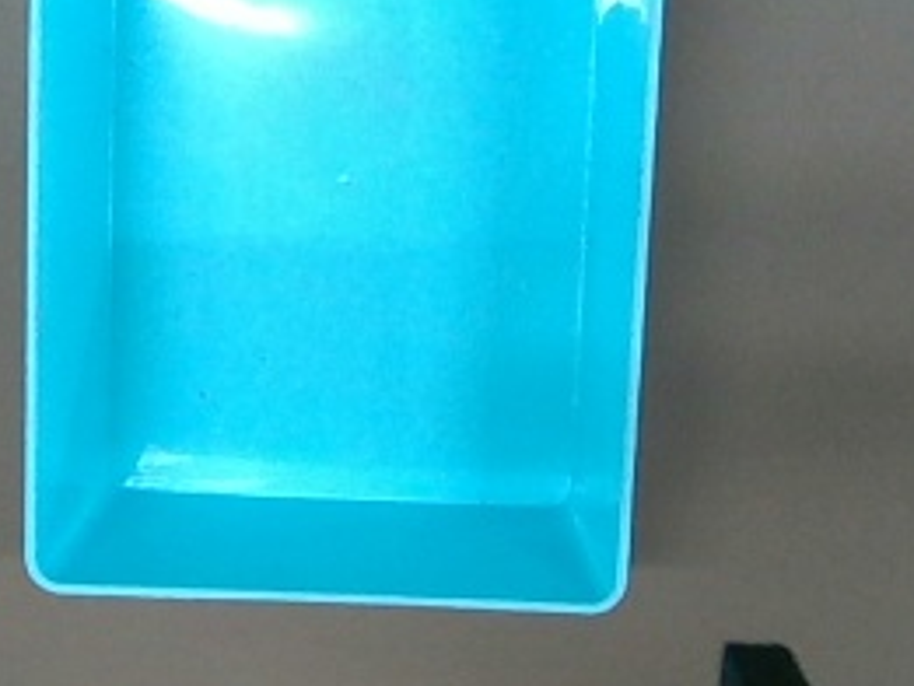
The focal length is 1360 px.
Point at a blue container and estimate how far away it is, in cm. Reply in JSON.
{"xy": [348, 26], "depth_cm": 61.7}
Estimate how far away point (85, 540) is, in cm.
58.4
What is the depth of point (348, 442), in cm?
63.8
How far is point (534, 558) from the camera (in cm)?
58.5
